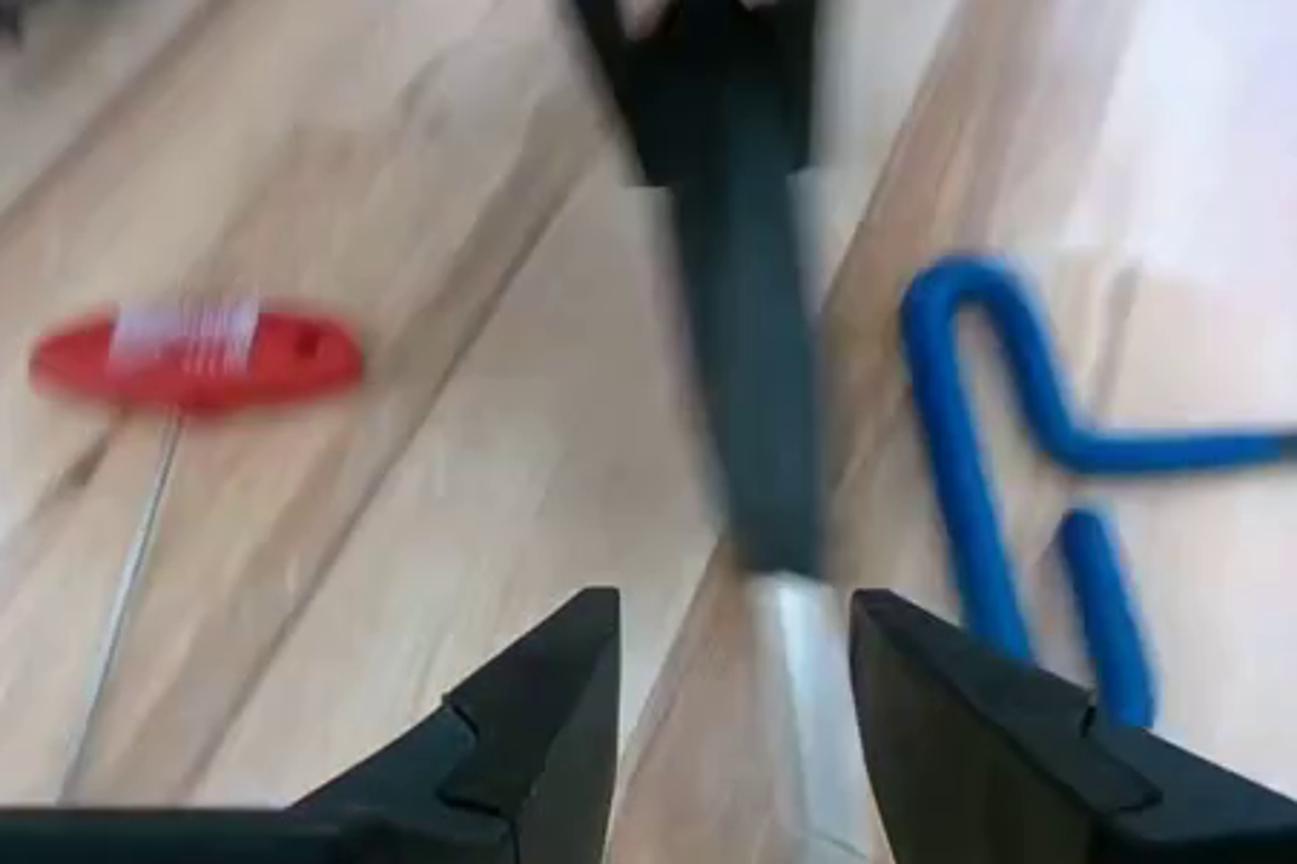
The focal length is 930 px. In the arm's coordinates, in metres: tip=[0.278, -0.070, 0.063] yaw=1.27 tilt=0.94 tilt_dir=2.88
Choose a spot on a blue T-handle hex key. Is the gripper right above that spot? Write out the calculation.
Blue T-handle hex key: at (971, 279)
Spot straight below the gripper: (730, 781)
Gap right in the image ~ 0.058 m
Gap up in the image ~ 0.102 m
Image right, in the arm's axes = (cos(yaw), sin(yaw)) = (cos(1.27), sin(1.27)) = (0.296, 0.955)
Image up, in the arm's axes = (-sin(yaw), cos(yaw)) = (-0.955, 0.296)
Move = gap right * image right + gap up * image up = 0.058 * (0.296, 0.955) + 0.102 * (-0.955, 0.296) = (-0.080, 0.086) m
Target = tip + move = (0.278, -0.070) + (-0.080, 0.086) = (0.198, 0.016) m
Length of the move = sqrt((-0.080)**2 + 0.086**2) = 0.117 m
Lined up (within 0.02 m)? 0.117 >= 0.02, so no
